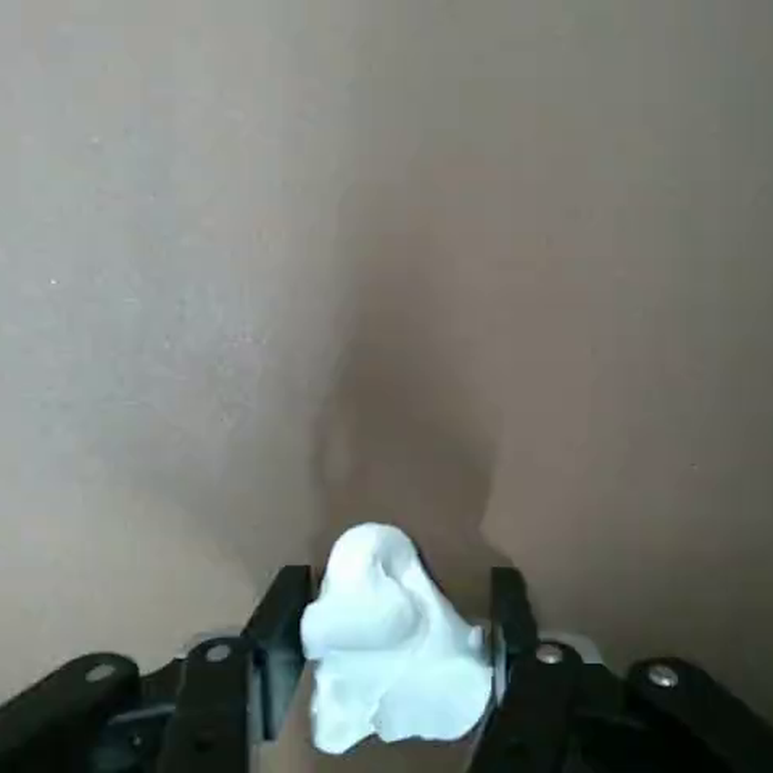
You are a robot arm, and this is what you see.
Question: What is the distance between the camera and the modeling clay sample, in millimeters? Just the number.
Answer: 132

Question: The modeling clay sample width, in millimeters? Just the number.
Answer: 40

